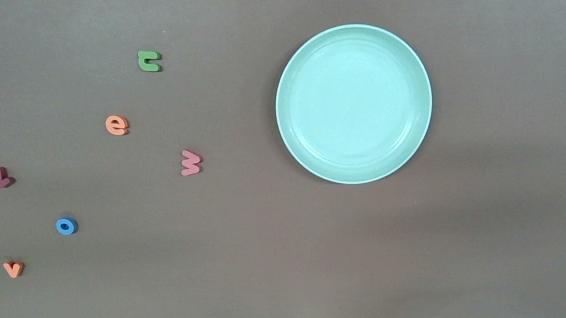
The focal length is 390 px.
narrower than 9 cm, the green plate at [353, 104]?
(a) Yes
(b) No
b
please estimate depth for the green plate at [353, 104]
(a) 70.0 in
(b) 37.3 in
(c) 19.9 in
c
